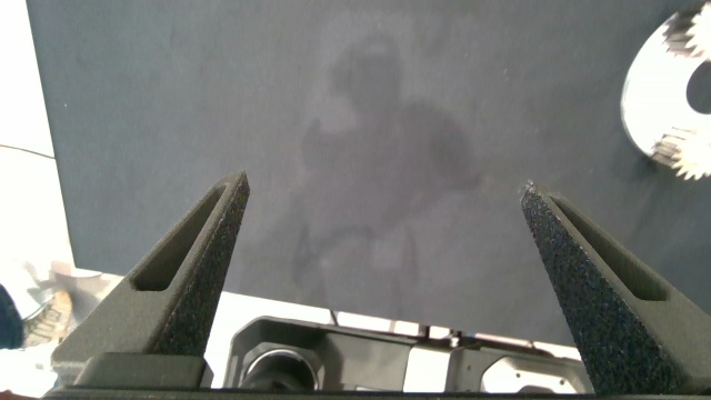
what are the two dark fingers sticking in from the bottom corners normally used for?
they're gripper fingers, used for grabbing and holding things.

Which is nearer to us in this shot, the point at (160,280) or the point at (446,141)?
point at (160,280)

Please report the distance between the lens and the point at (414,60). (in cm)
30.4

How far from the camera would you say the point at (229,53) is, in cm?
31.1

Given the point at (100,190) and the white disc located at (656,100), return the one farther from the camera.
point at (100,190)

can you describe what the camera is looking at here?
the camera looks past two dark gripper fingers at a dark grey, flat surface with a faint shadow or reflection on it. a white round part with toothed edges on it sits at the right side. along the bottom there's a dark tray-like piece with some hardware in it, and the area to the left is very bright.

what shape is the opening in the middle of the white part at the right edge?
it looks round, though the edge of the photo cuts it off.

